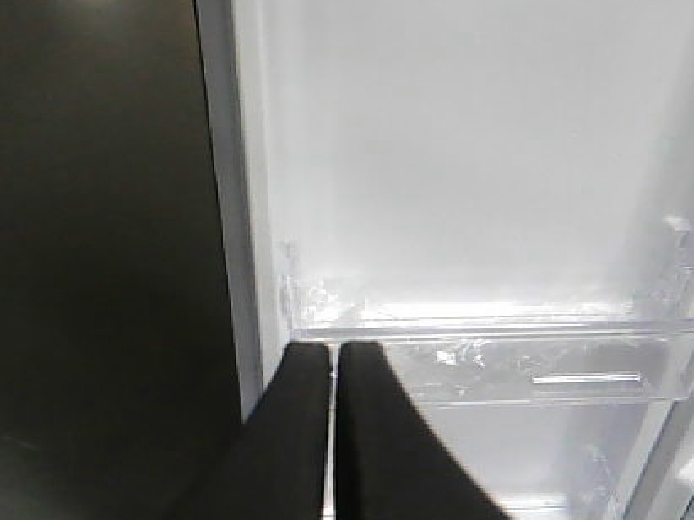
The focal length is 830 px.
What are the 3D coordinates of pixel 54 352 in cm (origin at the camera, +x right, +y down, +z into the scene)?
(-49.0, 15.3, 142.3)

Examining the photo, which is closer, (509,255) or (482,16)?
(482,16)

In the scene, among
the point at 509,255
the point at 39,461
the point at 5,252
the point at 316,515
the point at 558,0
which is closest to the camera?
the point at 316,515

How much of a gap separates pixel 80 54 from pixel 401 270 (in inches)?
69.07

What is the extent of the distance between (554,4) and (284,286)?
235 mm

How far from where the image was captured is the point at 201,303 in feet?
4.931

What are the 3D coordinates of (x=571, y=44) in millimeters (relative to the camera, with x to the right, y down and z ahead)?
(128, -123, 473)

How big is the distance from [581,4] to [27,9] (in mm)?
2149

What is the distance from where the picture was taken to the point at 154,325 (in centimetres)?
146.8

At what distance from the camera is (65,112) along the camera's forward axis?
1920mm

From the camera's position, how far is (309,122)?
488 mm

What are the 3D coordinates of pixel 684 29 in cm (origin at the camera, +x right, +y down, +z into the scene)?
(19.1, -13.1, 47.3)

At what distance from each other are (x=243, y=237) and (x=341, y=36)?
5.92 inches

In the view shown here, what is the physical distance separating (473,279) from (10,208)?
1332 millimetres

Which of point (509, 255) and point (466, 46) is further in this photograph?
point (509, 255)

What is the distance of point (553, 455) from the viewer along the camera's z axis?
0.742m

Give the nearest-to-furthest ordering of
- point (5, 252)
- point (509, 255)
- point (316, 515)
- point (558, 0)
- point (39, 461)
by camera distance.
point (316, 515)
point (558, 0)
point (509, 255)
point (39, 461)
point (5, 252)

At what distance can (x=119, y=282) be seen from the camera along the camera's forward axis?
153.6cm

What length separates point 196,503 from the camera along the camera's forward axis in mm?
76

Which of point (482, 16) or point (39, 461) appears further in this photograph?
point (39, 461)

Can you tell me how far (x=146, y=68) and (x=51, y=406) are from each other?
1.001 m

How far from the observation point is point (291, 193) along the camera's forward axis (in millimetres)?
519

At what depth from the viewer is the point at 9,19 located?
2234mm
